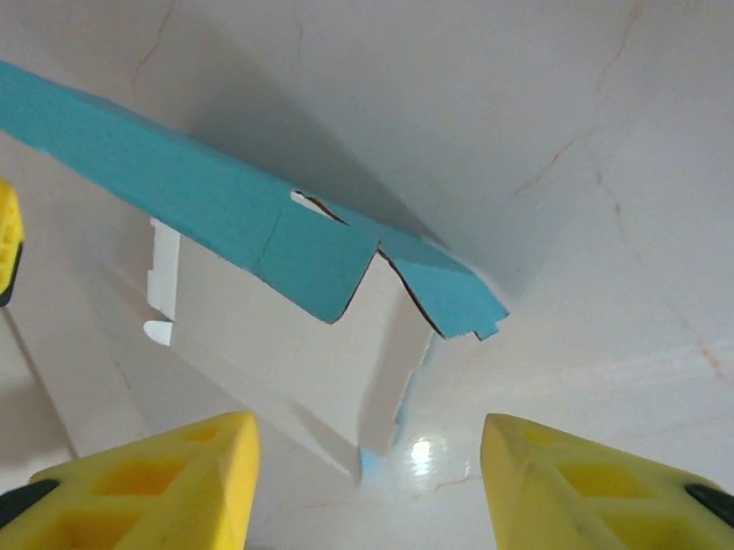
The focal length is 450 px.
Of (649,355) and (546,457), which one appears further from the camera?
(649,355)

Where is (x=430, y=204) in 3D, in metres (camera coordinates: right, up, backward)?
(0.035, 0.037, -0.237)

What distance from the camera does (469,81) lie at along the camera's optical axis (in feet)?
0.691

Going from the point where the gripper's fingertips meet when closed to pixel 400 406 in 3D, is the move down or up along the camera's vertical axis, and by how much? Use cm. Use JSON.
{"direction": "down", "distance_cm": 4.9}

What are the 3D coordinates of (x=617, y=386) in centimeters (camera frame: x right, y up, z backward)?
(12.0, -5.3, -21.2)

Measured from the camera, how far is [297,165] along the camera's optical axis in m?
0.274

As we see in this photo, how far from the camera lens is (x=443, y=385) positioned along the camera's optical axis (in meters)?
0.262

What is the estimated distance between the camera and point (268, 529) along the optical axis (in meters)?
0.394

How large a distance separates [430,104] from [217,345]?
0.249 meters

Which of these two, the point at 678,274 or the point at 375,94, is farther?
the point at 375,94

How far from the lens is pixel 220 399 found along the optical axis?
1.242 feet

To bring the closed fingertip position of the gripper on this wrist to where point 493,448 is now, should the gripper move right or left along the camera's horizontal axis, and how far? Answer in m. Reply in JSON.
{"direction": "right", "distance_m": 0.024}

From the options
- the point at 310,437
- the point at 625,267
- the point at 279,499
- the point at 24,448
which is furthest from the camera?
the point at 24,448

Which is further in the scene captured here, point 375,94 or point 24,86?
point 375,94

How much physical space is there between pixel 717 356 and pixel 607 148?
0.328 ft

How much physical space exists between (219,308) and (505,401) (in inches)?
8.64

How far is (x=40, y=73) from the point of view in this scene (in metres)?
0.391

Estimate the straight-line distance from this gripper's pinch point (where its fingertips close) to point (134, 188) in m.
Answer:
0.119

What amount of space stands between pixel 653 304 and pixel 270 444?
288mm

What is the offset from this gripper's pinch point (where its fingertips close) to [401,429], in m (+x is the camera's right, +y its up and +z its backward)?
(0.022, -0.065, -0.192)

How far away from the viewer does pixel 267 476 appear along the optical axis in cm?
37.4

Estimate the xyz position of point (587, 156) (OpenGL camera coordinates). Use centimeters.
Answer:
(9.7, 5.1, -19.4)

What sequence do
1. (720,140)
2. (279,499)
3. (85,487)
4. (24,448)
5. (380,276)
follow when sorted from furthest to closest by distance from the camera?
1. (24,448)
2. (279,499)
3. (380,276)
4. (720,140)
5. (85,487)

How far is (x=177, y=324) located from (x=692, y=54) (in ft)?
1.236

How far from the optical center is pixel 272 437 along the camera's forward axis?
356 millimetres

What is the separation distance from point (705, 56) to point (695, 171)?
4.2cm

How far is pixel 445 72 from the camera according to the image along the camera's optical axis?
0.706 ft
